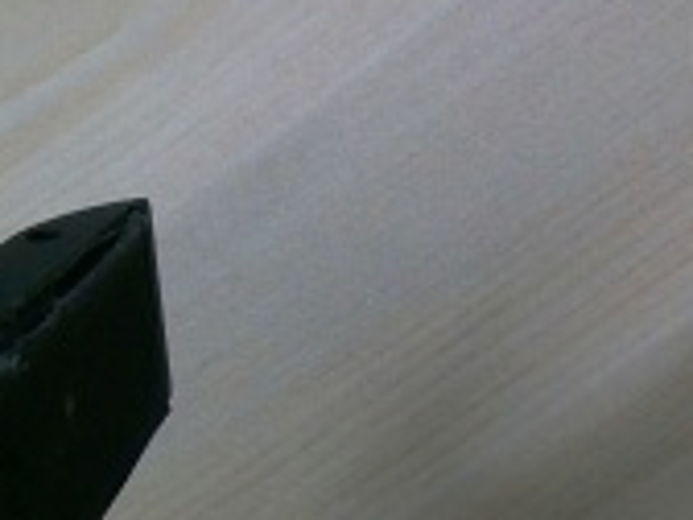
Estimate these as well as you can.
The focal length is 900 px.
<question>Can you tell if the point at (294,266) is closer to the camera than the point at (134,365)? (Y/N)</question>
<answer>N</answer>
<question>What depth does the camera see the point at (459,414) at?</question>
<answer>13.5 cm</answer>
<question>I'd like the distance from the camera to the point at (600,410).</question>
<answer>13.0 cm</answer>
<question>Range to the point at (393,154)?</question>
<answer>14.4 cm</answer>
